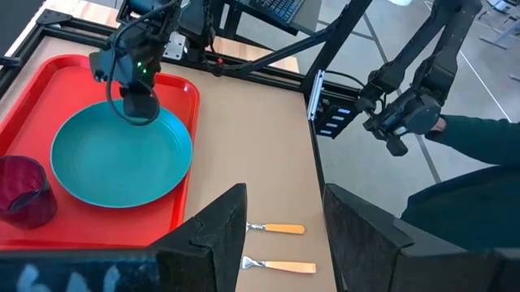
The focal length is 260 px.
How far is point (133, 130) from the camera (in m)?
0.565
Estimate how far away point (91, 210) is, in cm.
47.5
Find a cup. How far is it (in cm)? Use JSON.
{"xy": [17, 182], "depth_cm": 40.9}
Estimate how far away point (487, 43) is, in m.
4.376
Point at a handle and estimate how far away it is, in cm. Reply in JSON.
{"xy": [305, 268], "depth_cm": 54.2}
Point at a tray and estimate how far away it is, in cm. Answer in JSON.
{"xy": [87, 226], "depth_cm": 45.9}
